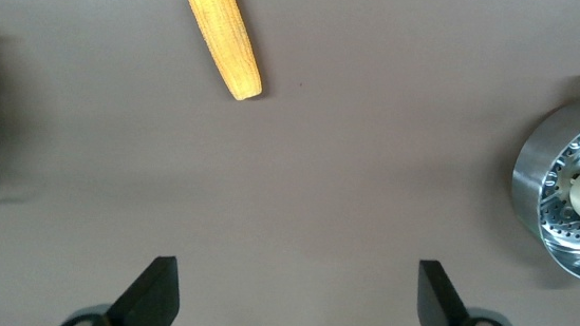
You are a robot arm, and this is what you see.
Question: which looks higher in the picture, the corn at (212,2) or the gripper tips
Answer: the corn at (212,2)

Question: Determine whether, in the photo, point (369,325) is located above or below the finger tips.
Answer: below

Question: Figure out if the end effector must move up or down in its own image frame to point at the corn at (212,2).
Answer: up

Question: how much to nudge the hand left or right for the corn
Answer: left by 12.1 centimeters

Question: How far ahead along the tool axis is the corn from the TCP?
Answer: 33.0 centimeters

